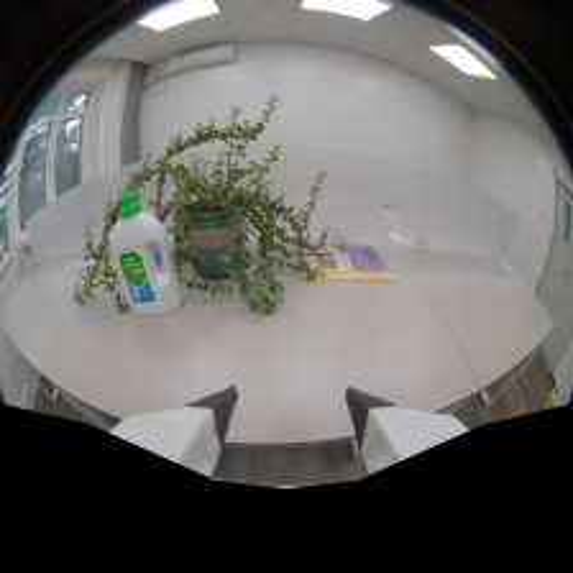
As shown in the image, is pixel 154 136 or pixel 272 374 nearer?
pixel 272 374

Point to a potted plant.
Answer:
(218,205)

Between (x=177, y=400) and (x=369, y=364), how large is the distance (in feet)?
1.038

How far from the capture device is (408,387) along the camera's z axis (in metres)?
0.306

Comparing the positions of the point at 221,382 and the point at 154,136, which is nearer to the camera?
the point at 221,382

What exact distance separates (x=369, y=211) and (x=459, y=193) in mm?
433

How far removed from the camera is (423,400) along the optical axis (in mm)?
282

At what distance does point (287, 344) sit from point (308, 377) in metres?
0.075

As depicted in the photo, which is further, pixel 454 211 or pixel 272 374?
pixel 454 211

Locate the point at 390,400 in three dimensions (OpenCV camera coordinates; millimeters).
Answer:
(161, 175, 289)

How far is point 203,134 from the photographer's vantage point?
1.333 ft

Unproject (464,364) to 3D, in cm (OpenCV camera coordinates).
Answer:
(36.7, 15.8, 32.9)

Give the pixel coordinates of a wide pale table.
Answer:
(321, 346)

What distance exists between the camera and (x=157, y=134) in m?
1.587

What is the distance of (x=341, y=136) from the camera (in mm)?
1655

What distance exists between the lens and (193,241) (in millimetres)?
468

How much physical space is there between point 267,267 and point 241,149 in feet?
0.955

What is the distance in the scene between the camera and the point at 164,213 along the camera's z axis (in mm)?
454

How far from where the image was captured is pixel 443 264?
2.220 ft
